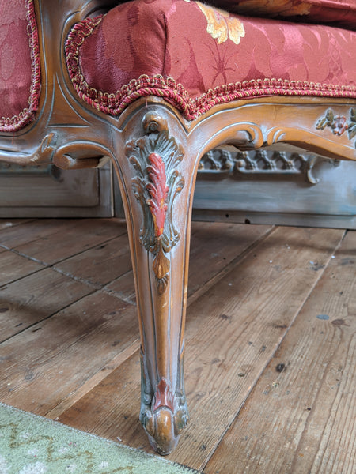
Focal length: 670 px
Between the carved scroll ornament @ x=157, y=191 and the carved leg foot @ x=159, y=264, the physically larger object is the carved leg foot.
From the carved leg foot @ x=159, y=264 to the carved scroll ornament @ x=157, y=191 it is 62 mm.
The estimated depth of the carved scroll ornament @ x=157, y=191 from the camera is 543 mm.
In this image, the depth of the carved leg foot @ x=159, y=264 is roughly 560 mm.
